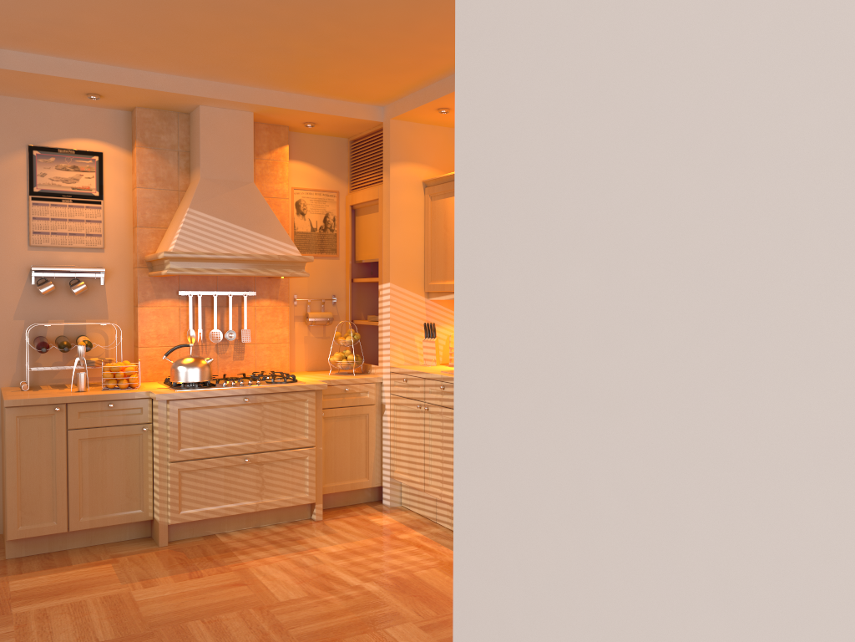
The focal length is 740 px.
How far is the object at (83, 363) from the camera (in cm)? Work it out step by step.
Opposite edges: (83, 342), (78, 390)
Physical size ~ 27.3 cm
Apparent size = sqrt((83 - 78)**2 + (390 - 342)**2) = 48 px
Depth = focal length * physical size / apparent size = 740 * 27.3 / 48 = 420.9 cm
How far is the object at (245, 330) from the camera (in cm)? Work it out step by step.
Opposite edges: (245, 293), (245, 343)
Physical size ~ 33.3 cm
Apparent size = 343 - 293 = 50 px
Depth = focal length * physical size / apparent size = 740 * 33.3 / 50 = 492.8 cm
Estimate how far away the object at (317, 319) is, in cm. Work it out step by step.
Opposite edges: (305, 318), (333, 318)
Physical size ~ 20.1 cm
Apparent size = 333 - 305 = 28 px
Depth = focal length * physical size / apparent size = 740 * 20.1 / 28 = 531.2 cm
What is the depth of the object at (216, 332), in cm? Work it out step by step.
Opposite edges: (216, 292), (216, 343)
Physical size ~ 33.6 cm
Apparent size = 343 - 292 = 51 px
Depth = focal length * physical size / apparent size = 740 * 33.6 / 51 = 487.5 cm
